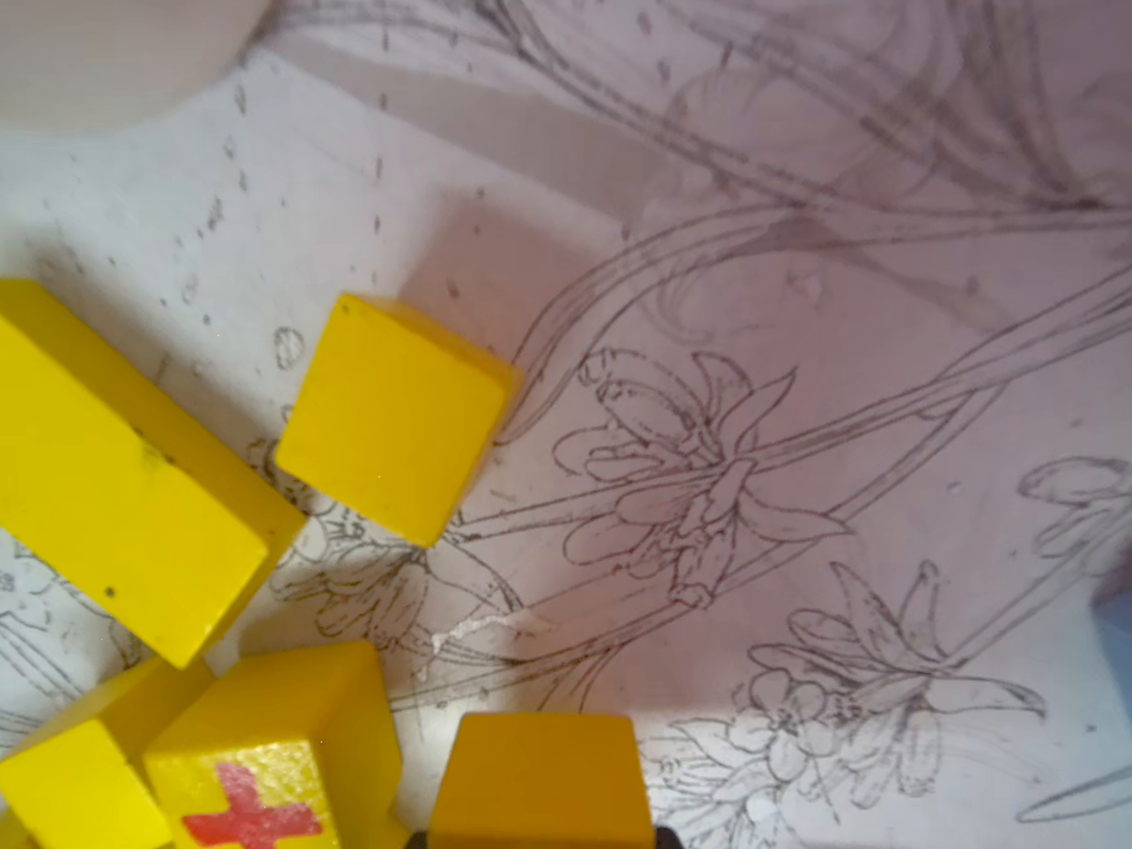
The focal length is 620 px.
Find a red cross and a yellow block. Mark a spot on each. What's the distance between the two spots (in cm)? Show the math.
Red cross: at (251, 826), depth ≈ 9.8 cm
Yellow block: at (25, 408), depth ≈ 9.8 cm
Offset in the image plane ≈ 7.1 cm
Depth offset = 9.8 - 9.8 = 0.0 cm
Distance = √(offset in the image plane² + depth offset²) = √(7.1² + 0.0²) = 7.1 cm
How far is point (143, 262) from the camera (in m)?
0.106
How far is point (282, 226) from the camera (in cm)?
10.3
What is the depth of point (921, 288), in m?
0.098
